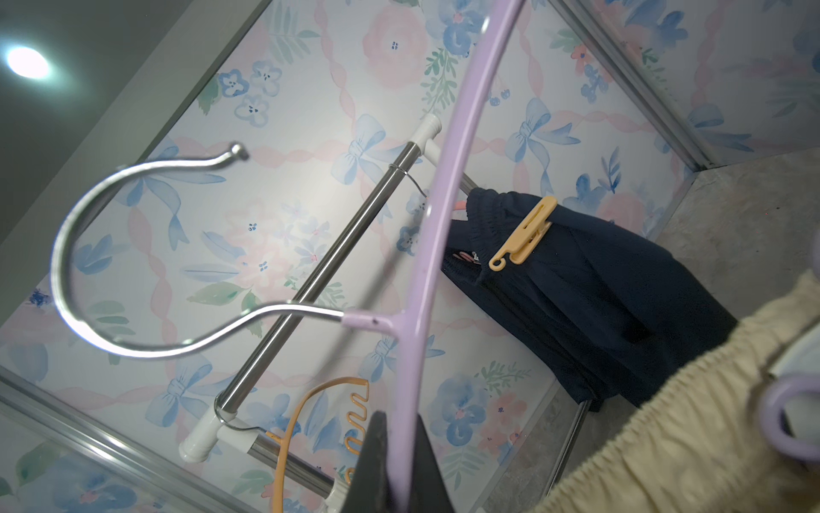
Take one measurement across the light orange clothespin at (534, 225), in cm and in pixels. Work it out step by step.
True size ≈ 7.5 cm
Edges: (499, 270), (556, 199)
Size in the image = sqrt((556 - 499)^2 + (270 - 199)^2) = 91 px
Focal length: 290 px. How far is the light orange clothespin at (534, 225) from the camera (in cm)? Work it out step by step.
Distance from the camera = focal length * true size / size in the image = 290 * 7.5 / 91 = 23.9 cm
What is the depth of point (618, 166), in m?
0.69
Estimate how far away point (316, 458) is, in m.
0.60
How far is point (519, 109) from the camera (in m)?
0.64
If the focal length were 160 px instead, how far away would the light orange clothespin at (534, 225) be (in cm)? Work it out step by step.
Distance from the camera = focal length * true size / size in the image = 160 * 7.5 / 91 = 13.2 cm
